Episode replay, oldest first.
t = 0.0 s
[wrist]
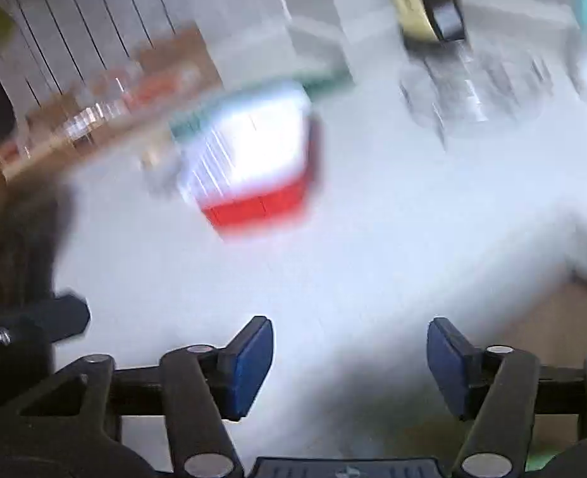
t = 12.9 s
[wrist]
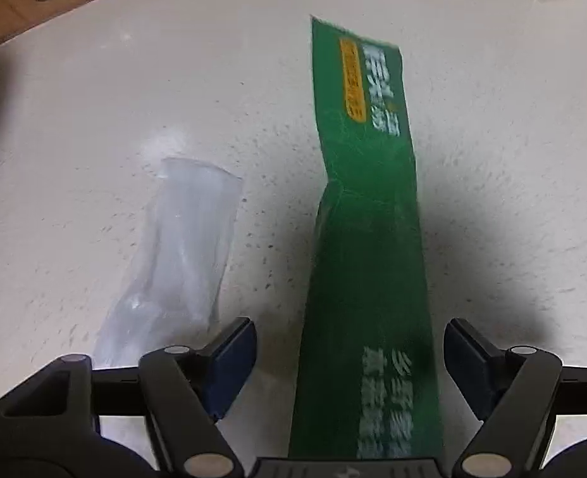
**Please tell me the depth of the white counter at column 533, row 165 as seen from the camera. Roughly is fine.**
0.20 m

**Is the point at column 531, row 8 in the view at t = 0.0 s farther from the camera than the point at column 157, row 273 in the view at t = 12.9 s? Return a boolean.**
True

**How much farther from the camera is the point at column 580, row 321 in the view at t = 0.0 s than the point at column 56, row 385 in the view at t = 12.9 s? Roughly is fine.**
0.26 m

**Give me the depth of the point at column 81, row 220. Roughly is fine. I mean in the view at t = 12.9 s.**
0.23 m

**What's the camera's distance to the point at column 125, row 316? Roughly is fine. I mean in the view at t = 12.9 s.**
0.19 m

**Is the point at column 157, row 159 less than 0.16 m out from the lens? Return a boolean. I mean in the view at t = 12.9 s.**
False

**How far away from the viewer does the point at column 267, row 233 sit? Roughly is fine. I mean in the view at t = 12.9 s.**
0.20 m

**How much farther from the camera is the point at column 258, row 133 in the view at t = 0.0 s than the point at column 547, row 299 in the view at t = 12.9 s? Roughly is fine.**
0.35 m

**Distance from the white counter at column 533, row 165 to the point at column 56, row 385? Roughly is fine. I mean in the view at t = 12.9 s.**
0.21 m

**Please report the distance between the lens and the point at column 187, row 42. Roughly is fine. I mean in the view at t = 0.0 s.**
0.70 m

